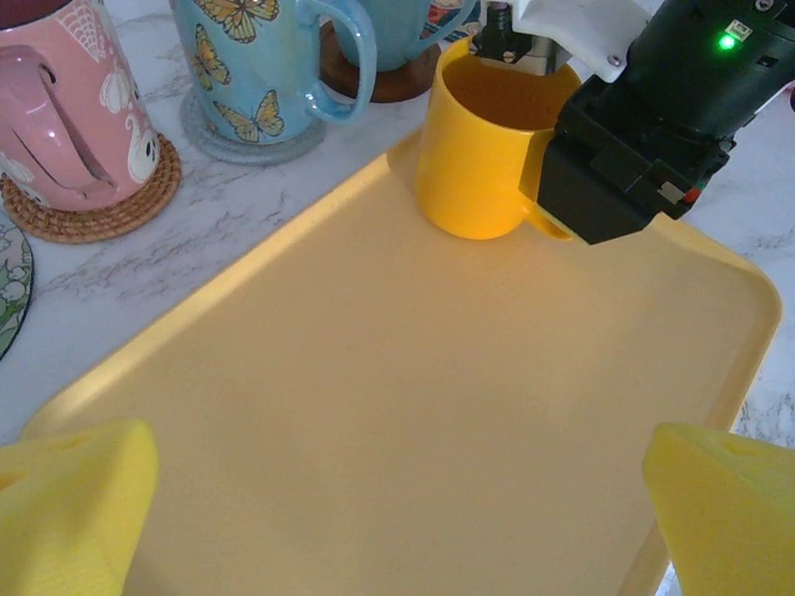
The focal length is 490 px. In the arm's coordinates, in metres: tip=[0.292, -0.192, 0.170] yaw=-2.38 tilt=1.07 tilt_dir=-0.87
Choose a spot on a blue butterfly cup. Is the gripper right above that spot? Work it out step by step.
Blue butterfly cup: pixel (255, 56)
Spot straight below the gripper: (365, 532)
Error right in the picture: about -0.077 m
Error up in the picture: about 0.238 m
Picture right, in the arm's axes = (cos(yaw), sin(yaw)) = (cos(-2.38), sin(-2.38)) = (-0.724, -0.690)
Picture up, in the arm's axes = (-sin(yaw), cos(yaw)) = (0.690, -0.724)
Move = error right * picture right + error up * picture up = -0.077 * (-0.724, -0.690) + 0.238 * (0.690, -0.724) = (0.220, -0.119) m
Goal = tip + move = (0.292, -0.192) + (0.220, -0.119) = (0.512, -0.311) m
Distance to move = sqrt(0.220^2 + (-0.119)^2) = 0.250 m
Lined up (within 0.02 m)? 0.250 >= 0.02, so no
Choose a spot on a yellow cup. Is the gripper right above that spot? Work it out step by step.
Yellow cup: pixel (487, 149)
Spot straight below the gripper: (365, 532)
Error right in the picture: about 0.050 m
Error up in the picture: about 0.167 m
Picture right, in the arm's axes = (cos(yaw), sin(yaw)) = (cos(-2.38), sin(-2.38)) = (-0.724, -0.690)
Picture up, in the arm's axes = (-sin(yaw), cos(yaw)) = (0.690, -0.724)
Move = error right * picture right + error up * picture up = 0.050 * (-0.724, -0.690) + 0.167 * (0.690, -0.724) = (0.079, -0.155) m
Goal = tip + move = (0.292, -0.192) + (0.079, -0.155) = (0.371, -0.347) m
Distance to move = sqrt(0.079^2 + (-0.155)^2) = 0.174 m
Lined up (within 0.02 m)? 0.174 >= 0.02, so no
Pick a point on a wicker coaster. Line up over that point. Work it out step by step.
Wicker coaster: pixel (93, 214)
Spot straight below the gripper: (365, 532)
Error right in the picture: about -0.177 m
Error up in the picture: about 0.174 m
Picture right, in the arm's axes = (cos(yaw), sin(yaw)) = (cos(-2.38), sin(-2.38)) = (-0.724, -0.690)
Picture up, in the arm's axes = (-sin(yaw), cos(yaw)) = (0.690, -0.724)
Move = error right * picture right + error up * picture up = -0.177 * (-0.724, -0.690) + 0.174 * (0.690, -0.724) = (0.248, -0.004) m
Goal = tip + move = (0.292, -0.192) + (0.248, -0.004) = (0.540, -0.196) m
Distance to move = sqrt(0.248^2 + (-0.004)^2) = 0.248 m
Lined up before moving (within 0.02 m)? 0.248 >= 0.02, so no
